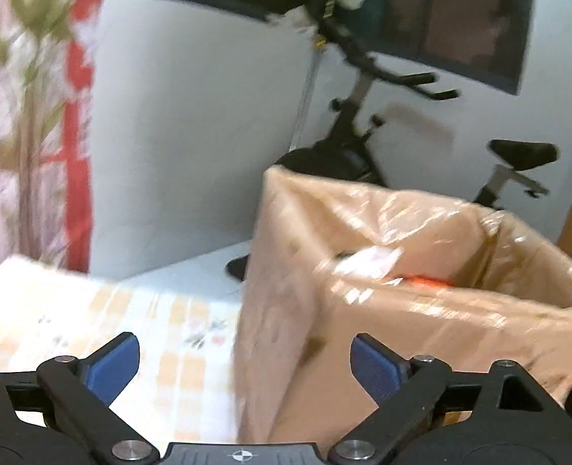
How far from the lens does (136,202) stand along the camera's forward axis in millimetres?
1177

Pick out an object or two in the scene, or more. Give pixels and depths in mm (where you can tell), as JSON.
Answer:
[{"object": "orange packet", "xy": [430, 281]}, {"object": "checked cloth", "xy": [74, 326], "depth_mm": 378}, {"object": "cardboard box", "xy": [430, 311], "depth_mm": 170}, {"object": "white packet", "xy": [369, 257]}]

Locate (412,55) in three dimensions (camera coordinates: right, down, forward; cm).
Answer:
(57.4, -77.7, 148.1)

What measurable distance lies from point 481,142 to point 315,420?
4.485 ft

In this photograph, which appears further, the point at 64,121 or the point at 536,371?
the point at 64,121

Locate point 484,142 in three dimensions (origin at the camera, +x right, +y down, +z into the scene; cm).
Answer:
(75.3, -33.8, 125.9)

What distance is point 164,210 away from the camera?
4.232 feet

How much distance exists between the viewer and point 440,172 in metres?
1.392

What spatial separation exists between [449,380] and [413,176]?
149.0 centimetres

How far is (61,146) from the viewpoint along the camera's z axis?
1.924ft

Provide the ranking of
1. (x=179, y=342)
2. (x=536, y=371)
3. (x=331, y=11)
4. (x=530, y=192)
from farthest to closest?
1. (x=331, y=11)
2. (x=530, y=192)
3. (x=179, y=342)
4. (x=536, y=371)

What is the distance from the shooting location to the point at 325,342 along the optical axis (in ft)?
0.558

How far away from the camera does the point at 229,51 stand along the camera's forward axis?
1.246 metres

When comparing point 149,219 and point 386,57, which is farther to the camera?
point 386,57

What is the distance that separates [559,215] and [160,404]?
1.371 meters

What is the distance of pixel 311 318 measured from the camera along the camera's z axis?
0.169m

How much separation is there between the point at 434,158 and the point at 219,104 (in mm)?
841

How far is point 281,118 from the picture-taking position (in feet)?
5.267
